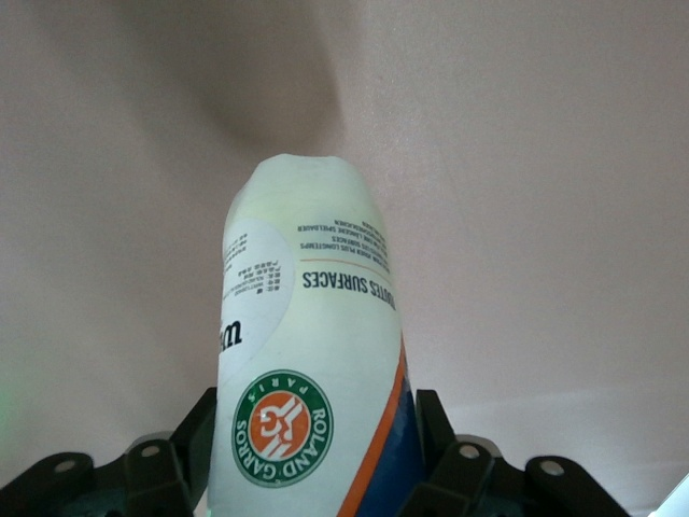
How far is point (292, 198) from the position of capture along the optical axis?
145 millimetres

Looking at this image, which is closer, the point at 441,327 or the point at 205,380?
the point at 441,327

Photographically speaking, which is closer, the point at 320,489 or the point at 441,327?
the point at 320,489

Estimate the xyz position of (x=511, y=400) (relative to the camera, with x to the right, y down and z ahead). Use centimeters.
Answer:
(18.3, 15.3, 46.3)

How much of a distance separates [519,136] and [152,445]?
0.825ft

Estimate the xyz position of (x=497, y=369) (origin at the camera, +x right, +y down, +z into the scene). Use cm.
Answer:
(15.2, 10.8, 42.1)

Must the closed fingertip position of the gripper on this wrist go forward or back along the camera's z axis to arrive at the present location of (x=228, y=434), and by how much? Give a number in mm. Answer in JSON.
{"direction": "back", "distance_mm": 51}

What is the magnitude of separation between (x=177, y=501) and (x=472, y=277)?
28.6 centimetres

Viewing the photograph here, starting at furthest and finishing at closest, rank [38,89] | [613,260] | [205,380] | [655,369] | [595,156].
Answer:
1. [655,369]
2. [205,380]
3. [613,260]
4. [595,156]
5. [38,89]

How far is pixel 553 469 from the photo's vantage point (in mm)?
101

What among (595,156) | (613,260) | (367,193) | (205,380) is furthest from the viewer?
(205,380)

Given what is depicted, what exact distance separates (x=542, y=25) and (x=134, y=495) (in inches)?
10.37

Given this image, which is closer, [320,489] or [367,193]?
[320,489]

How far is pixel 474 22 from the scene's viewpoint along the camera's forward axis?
21.4cm

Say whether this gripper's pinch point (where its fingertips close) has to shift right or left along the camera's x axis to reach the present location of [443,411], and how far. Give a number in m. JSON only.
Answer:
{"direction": "right", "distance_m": 0.042}

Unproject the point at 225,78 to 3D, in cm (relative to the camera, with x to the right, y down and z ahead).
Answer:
(-6.6, -10.0, 22.4)

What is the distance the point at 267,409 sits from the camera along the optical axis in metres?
0.111

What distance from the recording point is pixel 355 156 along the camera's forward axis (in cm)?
25.9

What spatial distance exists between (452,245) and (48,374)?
37.1 cm

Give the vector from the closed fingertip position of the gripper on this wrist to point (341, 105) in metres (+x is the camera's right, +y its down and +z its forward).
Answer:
(0.007, -0.153, 0.074)

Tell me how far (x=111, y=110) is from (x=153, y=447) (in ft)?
0.642

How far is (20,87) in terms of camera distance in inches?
8.58

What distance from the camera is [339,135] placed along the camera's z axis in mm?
249

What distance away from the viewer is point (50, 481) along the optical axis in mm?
96

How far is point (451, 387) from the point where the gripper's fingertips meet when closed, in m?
0.305

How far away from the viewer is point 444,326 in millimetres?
371

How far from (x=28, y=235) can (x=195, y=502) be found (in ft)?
0.812
